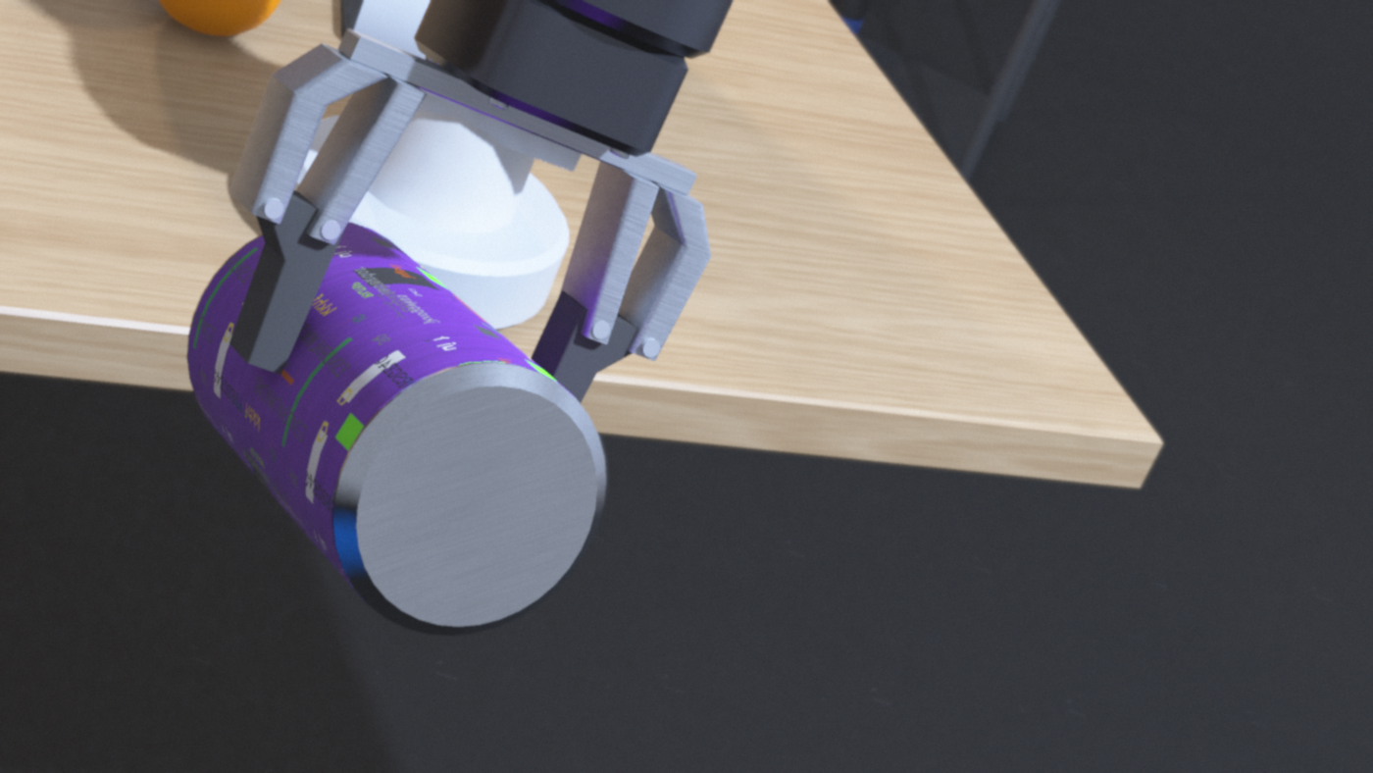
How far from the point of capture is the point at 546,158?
49.54 inches

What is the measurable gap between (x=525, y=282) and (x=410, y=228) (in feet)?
0.175

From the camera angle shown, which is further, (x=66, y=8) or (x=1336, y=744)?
(x=1336, y=744)

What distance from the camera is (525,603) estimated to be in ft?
2.311

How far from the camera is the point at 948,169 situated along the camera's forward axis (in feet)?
5.262

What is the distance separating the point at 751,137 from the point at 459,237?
31.0 cm

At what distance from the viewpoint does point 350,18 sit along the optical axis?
147.7 cm

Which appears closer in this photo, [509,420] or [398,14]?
[509,420]

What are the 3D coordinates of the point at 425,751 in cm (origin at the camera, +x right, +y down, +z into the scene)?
(-17.5, 24.4, 205.4)

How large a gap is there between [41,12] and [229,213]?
165mm

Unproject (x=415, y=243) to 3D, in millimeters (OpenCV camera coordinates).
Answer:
(-111, -58, 1255)

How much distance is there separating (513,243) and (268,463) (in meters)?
0.568

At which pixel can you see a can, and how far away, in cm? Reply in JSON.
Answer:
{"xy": [407, 439], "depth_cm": 67.7}

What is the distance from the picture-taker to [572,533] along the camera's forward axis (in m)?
0.703

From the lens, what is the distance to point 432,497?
685mm

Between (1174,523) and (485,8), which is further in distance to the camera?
(1174,523)

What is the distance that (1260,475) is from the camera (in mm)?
2848

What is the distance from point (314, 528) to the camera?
0.698 metres
